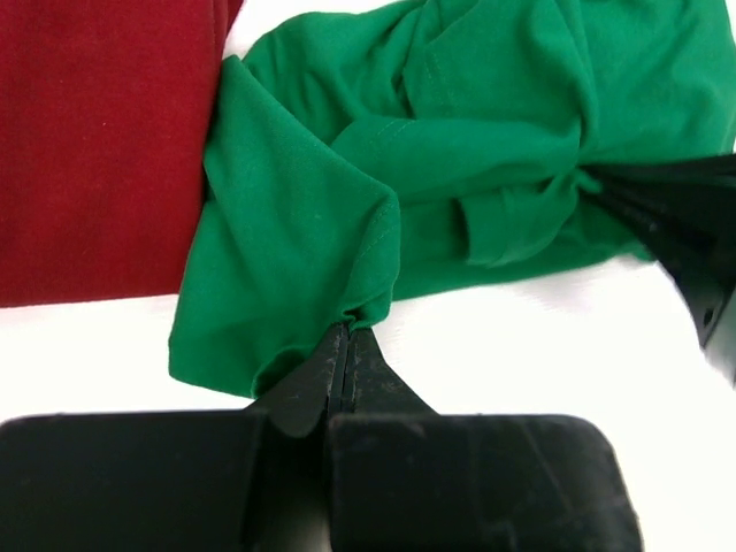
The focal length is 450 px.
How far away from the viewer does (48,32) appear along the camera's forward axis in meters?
0.15

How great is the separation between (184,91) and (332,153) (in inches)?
2.49

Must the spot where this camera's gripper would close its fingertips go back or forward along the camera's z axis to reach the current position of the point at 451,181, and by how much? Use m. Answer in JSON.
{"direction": "forward", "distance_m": 0.041}

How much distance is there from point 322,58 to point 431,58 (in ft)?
0.15

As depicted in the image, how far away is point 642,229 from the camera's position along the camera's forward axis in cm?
18.3

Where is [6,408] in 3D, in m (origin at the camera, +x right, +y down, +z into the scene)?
(-0.175, 0.060, 0.213)

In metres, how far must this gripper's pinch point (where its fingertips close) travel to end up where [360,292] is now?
0.01

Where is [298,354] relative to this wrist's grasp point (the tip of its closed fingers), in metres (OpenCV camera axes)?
(-0.018, 0.008, 0.000)

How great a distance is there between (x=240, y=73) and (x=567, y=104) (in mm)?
136

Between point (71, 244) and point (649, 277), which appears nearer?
point (71, 244)

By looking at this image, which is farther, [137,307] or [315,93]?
[137,307]

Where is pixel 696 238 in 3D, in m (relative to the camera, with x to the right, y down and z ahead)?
(0.116, -0.016, 0.158)

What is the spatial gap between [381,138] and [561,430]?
171 mm

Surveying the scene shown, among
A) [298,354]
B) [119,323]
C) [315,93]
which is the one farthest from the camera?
[119,323]

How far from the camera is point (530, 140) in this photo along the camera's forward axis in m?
0.19

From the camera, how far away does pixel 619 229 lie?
8.62 inches

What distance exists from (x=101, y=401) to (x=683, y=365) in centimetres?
34.0

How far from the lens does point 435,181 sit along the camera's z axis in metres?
0.19

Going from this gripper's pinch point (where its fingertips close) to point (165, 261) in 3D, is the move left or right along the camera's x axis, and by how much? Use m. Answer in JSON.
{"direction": "left", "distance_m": 0.083}

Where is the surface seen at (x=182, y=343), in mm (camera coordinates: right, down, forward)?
(-75, 24, 177)

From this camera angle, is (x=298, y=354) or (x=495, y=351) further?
(x=495, y=351)

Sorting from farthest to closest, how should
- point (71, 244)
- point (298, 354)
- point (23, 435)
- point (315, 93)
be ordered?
point (315, 93) → point (71, 244) → point (298, 354) → point (23, 435)

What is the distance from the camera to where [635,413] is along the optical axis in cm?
28.3

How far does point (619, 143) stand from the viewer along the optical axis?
203mm

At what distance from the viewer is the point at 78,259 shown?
177 millimetres

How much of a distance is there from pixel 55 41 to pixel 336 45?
0.341 ft

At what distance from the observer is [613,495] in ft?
0.10
